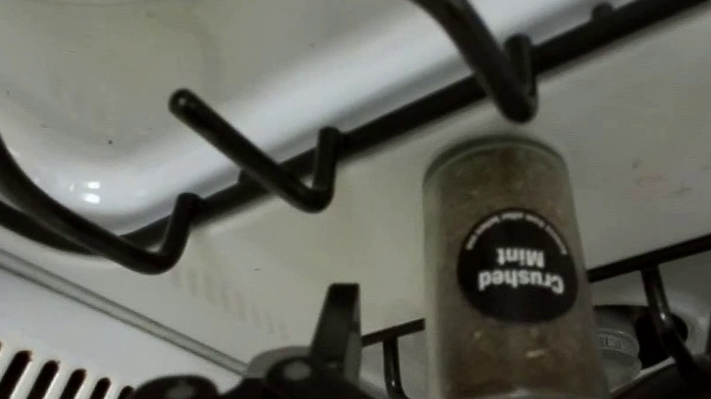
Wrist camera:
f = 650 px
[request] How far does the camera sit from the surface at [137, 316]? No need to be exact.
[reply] 0.28 m
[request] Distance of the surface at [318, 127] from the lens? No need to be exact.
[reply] 0.19 m
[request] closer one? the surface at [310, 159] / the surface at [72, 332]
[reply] the surface at [310, 159]
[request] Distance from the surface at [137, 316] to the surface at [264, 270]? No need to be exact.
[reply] 0.07 m
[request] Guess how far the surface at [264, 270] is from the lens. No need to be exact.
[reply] 0.24 m
